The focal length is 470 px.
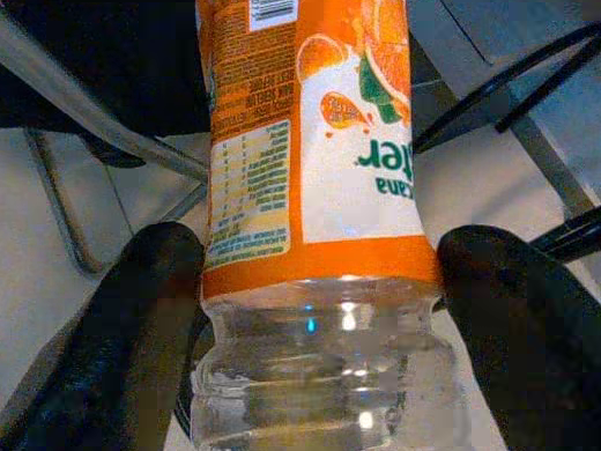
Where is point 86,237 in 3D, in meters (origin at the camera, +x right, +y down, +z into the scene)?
(-0.323, 0.018, 0.697)

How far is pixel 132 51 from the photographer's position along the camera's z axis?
0.913 ft

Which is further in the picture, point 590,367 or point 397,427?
point 397,427

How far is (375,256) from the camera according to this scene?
85 millimetres

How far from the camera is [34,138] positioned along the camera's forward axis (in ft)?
2.38

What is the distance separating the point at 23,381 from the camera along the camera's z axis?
0.06 meters

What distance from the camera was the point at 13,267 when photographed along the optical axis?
66.6 cm

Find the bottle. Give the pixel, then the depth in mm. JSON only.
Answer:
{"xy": [310, 137], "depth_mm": 87}

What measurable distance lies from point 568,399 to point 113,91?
0.29 metres

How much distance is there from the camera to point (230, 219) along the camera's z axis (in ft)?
0.30

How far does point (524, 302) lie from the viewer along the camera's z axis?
0.07 m

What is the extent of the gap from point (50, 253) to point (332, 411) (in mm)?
706

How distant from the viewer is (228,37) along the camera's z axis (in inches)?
3.99

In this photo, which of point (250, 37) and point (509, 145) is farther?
point (509, 145)

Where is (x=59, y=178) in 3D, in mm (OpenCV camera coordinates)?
(-377, -73, 717)

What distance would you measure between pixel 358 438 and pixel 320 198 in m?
0.04

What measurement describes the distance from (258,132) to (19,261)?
0.71 m

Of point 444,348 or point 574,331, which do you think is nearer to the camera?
point 574,331
